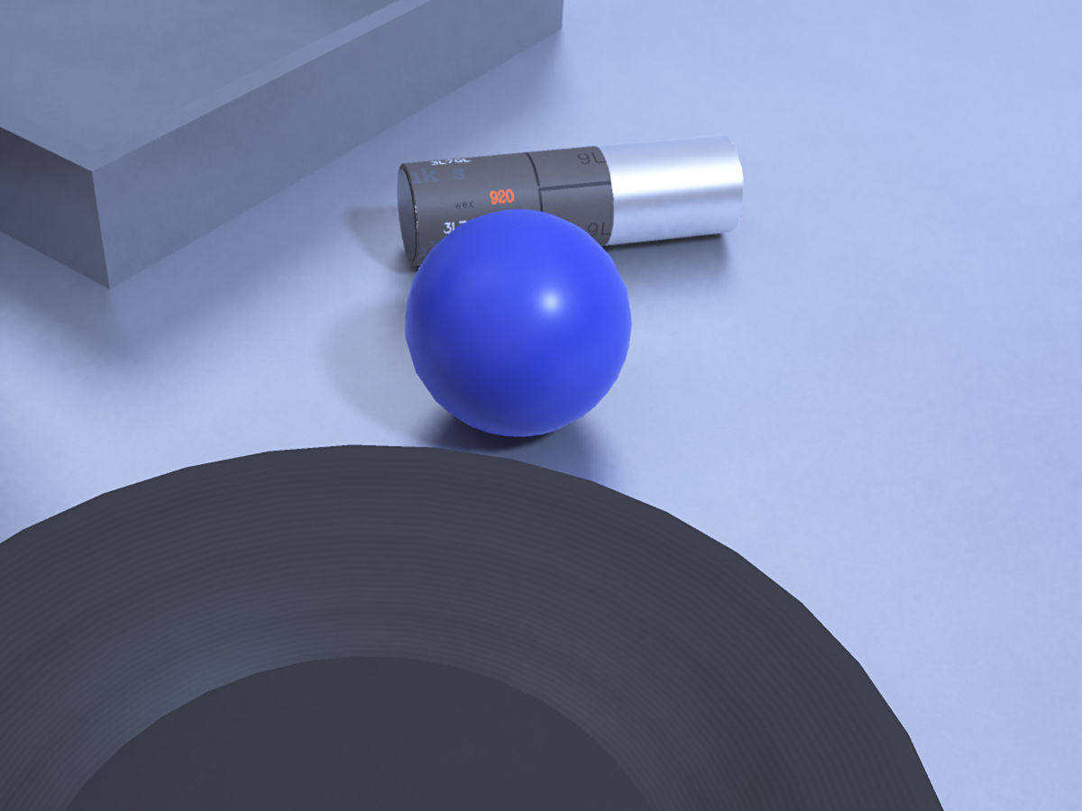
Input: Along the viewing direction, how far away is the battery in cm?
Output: approx. 30.9 centimetres
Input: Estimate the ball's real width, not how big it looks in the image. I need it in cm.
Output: approx. 3.8 centimetres
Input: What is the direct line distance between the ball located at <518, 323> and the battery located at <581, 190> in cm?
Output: approx. 6.9 centimetres
